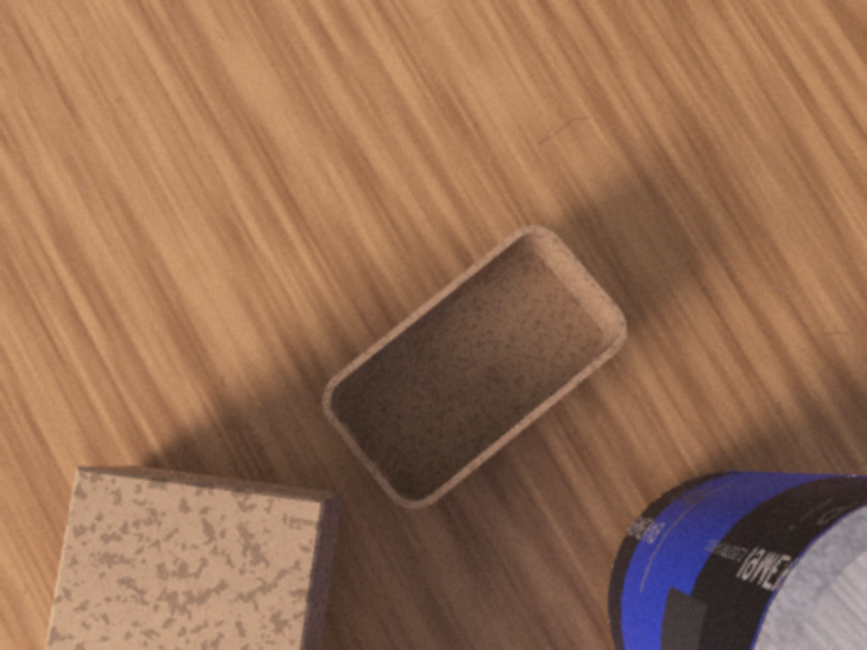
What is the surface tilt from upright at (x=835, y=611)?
90°
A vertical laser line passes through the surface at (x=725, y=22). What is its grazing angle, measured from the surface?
90°
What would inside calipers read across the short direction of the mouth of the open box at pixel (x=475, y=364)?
3.4 cm
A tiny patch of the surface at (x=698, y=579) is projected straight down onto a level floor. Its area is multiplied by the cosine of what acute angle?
90°
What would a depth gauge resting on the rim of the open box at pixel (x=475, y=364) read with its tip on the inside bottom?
2.2 cm
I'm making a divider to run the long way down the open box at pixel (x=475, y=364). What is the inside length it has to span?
6.6 cm
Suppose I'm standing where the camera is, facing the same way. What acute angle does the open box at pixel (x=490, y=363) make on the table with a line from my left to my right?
39°
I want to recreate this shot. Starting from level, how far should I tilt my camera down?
82°
